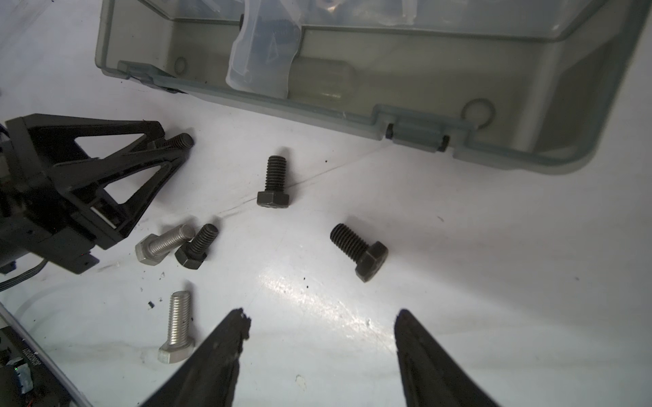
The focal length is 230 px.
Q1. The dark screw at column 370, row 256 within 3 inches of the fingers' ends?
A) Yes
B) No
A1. A) Yes

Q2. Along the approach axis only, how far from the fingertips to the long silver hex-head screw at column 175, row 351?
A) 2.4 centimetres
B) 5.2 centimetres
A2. B) 5.2 centimetres

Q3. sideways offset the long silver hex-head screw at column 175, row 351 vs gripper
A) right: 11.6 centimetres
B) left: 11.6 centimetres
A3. B) left: 11.6 centimetres

